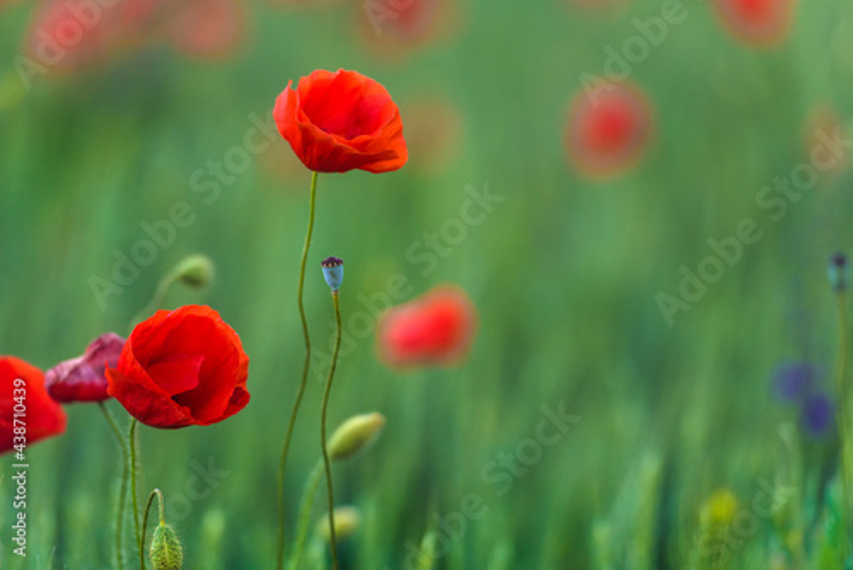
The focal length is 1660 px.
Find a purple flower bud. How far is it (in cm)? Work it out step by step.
Pixel: (86, 372)
Edge pixels: (53, 398), (123, 338)
Size in the image = √((123 - 53)² + (398 - 338)²) = 92 px
Actual size ≈ 3.4 cm
Distance = focal length · actual size / size in the image = 1660 · 3.4 / 92 = 61.3 cm
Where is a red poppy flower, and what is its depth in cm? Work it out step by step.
Pixel: (181, 369)
Edge pixels: (108, 381), (248, 357)
Size in the image = √((248 - 108)² + (381 - 357)²) = 142 px
Actual size ≈ 4.9 cm
Distance = focal length · actual size / size in the image = 1660 · 4.9 / 142 = 57.3 cm
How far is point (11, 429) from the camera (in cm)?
59.9
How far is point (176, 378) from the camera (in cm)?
57.7
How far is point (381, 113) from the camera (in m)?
0.610
